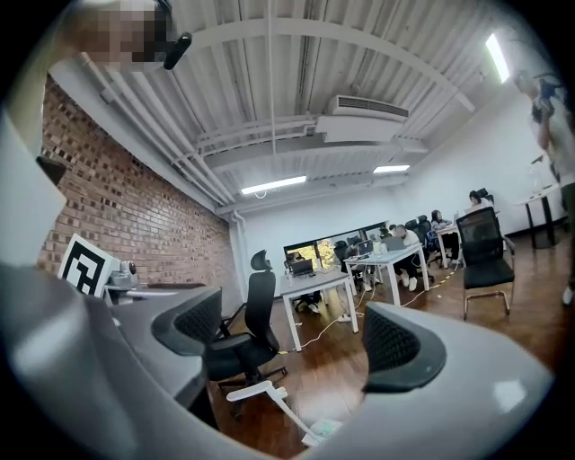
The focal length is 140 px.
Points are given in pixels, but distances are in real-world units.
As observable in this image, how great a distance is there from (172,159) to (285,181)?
1687 mm

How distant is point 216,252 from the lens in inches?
97.68

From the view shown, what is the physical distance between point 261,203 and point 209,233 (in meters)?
1.273

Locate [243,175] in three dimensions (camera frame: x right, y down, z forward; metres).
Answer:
(-0.955, -1.032, 2.675)

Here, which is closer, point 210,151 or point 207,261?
point 210,151

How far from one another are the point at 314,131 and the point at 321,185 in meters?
1.434

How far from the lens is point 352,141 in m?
2.065

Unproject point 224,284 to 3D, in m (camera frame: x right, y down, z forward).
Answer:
(-1.322, 1.198, 2.467)

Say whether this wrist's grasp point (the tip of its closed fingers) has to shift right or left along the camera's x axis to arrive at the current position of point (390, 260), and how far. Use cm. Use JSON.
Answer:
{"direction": "right", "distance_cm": 123.0}

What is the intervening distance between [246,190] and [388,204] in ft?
14.095

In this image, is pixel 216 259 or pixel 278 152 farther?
pixel 216 259

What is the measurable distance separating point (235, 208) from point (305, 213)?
181.1 centimetres

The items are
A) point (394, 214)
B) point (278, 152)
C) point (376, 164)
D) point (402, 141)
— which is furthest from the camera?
point (394, 214)

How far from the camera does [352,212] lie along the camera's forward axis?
3755 mm

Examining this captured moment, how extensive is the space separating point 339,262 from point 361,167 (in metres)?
2.729

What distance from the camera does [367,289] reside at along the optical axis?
7.540ft

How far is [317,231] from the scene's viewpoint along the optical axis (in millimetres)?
3597

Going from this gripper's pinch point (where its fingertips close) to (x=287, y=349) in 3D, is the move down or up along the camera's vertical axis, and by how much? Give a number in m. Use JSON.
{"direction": "down", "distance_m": 1.383}

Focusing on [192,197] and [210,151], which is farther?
[192,197]

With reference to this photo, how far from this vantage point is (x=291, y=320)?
1.265 meters

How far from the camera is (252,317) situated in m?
0.969

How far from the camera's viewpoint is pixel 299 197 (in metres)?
3.179

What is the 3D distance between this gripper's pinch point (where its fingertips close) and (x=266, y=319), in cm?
96.2

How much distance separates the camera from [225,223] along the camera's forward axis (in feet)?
11.031

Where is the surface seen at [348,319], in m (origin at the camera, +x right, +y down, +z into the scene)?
(0.794, 1.284, 1.552)

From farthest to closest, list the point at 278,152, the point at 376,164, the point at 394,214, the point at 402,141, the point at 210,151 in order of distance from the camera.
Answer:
the point at 394,214 > the point at 376,164 > the point at 402,141 > the point at 278,152 > the point at 210,151

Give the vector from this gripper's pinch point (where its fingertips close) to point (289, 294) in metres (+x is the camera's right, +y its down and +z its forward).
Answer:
(0.007, 0.663, 1.211)
